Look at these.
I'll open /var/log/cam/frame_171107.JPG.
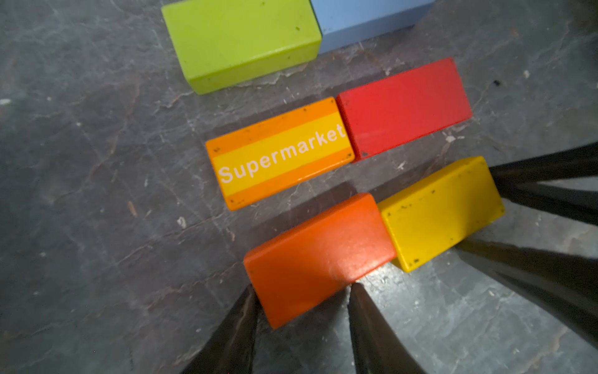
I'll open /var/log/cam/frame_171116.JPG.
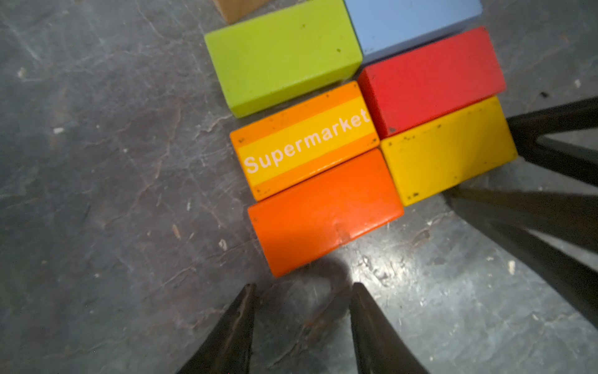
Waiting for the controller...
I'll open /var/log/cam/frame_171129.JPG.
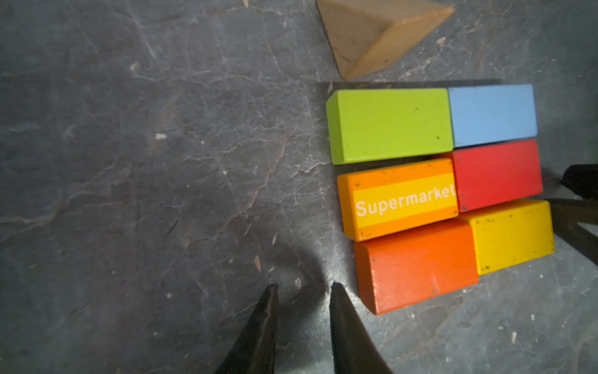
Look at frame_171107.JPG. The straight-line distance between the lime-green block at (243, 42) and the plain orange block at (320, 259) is 9.1cm.
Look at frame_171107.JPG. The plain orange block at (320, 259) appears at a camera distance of 8.7cm.
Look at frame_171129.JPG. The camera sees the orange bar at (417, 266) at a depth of 9.9cm.
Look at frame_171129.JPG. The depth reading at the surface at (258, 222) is 9.6cm.
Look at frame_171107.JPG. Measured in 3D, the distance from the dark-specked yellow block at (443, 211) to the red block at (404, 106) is 4.9cm.
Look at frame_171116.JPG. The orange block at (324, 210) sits 8.7cm from the camera.
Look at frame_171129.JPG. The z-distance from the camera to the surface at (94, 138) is 8.2cm.
